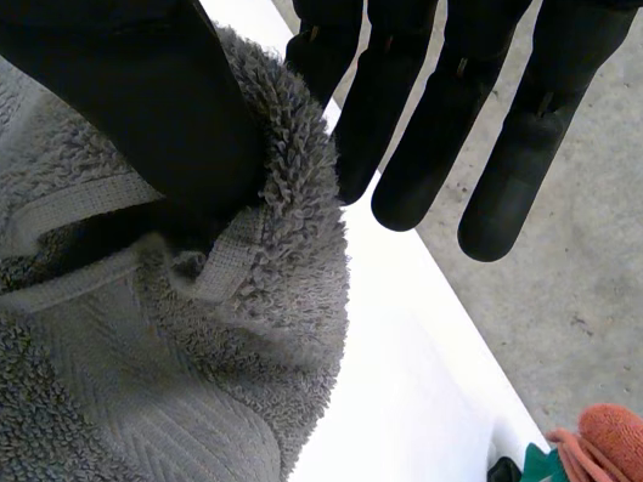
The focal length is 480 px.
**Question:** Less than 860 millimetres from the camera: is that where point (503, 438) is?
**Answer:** yep

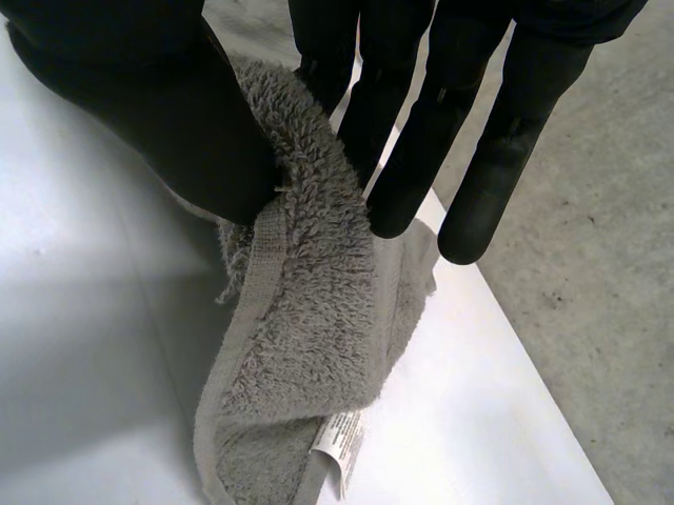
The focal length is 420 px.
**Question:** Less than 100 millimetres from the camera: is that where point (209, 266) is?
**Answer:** nope

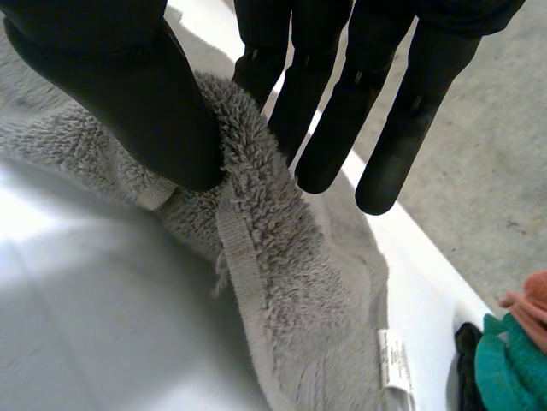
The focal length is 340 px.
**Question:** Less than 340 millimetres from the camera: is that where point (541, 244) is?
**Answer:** nope

